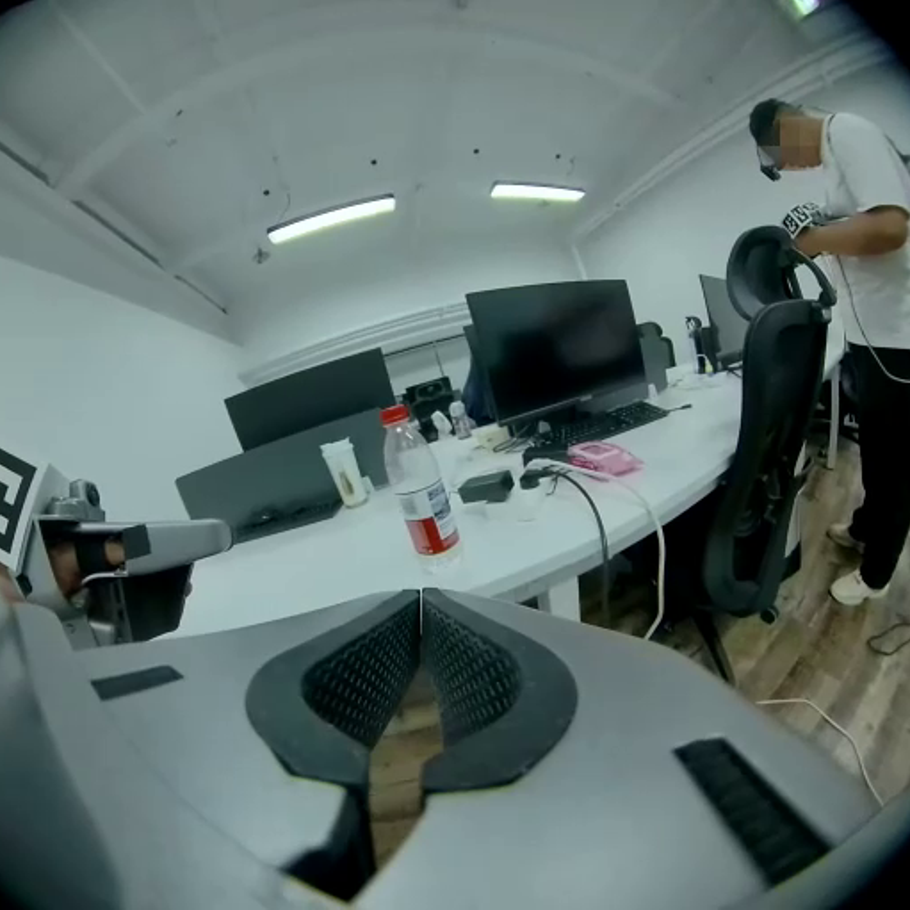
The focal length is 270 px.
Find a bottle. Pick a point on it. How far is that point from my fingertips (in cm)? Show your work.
Where the fingertips would meet: at (414, 586), depth ≈ 10.7 cm
Bottle: at (421, 483), depth ≈ 31.7 cm
Ahead = object depth − fingertip depth = 31.7 − 10.7 = 21.0 cm
Right of the fingertips ≈ -0.5 cm
Down from the fingertips ≈ -2.5 cm
Total distance = √(ahead² + right² + down²) = √(21.0² + (-0.5)² + (-2.5)²) = 21.2 cm
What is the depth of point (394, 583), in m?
0.360
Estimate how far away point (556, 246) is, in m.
3.067
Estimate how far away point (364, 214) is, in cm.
193.0
